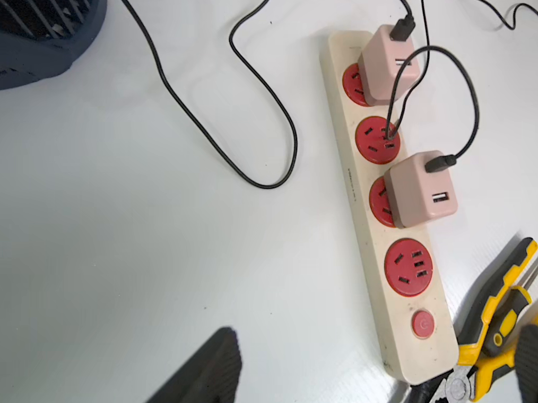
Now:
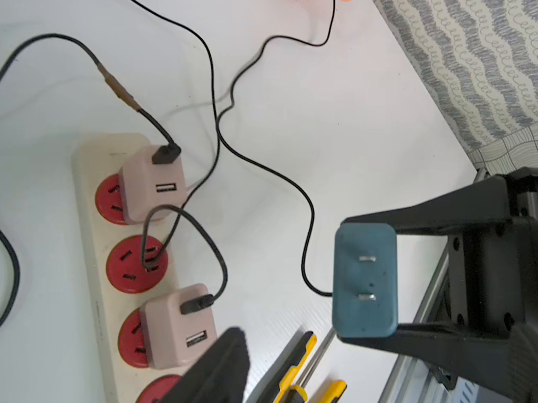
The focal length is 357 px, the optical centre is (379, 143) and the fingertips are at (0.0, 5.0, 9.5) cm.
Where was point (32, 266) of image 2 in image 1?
[302, 137]
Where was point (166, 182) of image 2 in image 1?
[402, 57]
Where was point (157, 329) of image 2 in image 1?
[403, 189]
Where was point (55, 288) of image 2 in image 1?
[319, 156]
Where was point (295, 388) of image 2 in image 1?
[518, 288]
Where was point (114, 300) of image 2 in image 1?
[363, 167]
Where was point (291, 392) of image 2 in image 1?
[514, 291]
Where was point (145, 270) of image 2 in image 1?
[384, 145]
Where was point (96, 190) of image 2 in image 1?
[342, 76]
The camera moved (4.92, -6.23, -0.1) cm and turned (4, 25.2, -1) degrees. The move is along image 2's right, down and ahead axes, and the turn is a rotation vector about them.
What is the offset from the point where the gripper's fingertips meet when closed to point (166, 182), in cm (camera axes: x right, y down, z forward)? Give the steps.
Same point in image 1: (402, 57)
Lens distortion: small, but non-square pixels can throw off triangulation
Estimated depth ≈ 23.1 cm
Right of the camera = (x - centre x) · depth / focal length = (166 - 379) · 23.1 / 357 = -13.8 cm
Down from the camera = (y - centre y) · depth / focal length = (182 - 143) · 23.1 / 357 = 2.5 cm
Offset = (right, down, depth) - fingertips = (-13.8, 2.5, 23.1) - (0.0, 5.0, 9.5) = (-13.8, -2.5, 13.6) cm
Would the fingertips close on that exact spot? no
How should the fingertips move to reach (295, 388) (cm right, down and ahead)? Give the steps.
Same point in image 1: (518, 288)
Lens distortion: small, but non-square pixels can throw off triangulation
Estimated depth ≈ 30.2 cm
Right of the camera ≈ -7.1 cm
Down from the camera ≈ 19.4 cm
Offset = (right, down, depth) - fingertips = (-7.1, 19.4, 30.2) - (0.0, 5.0, 9.5) = (-7.1, 14.4, 20.7) cm
Would the fingertips close on that exact spot? no
